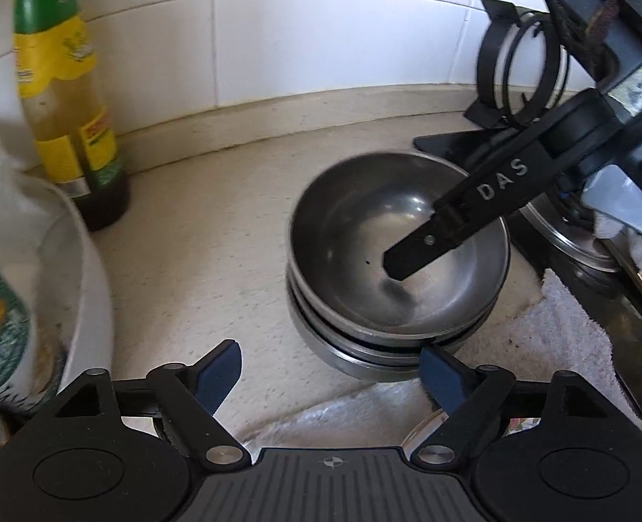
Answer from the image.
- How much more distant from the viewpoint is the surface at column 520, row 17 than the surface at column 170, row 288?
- 8.6 centimetres
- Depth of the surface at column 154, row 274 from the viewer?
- 25.2 centimetres
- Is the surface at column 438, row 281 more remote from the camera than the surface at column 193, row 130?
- no
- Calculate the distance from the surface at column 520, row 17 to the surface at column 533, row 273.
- 33.9 centimetres
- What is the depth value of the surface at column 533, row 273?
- 28.4 centimetres
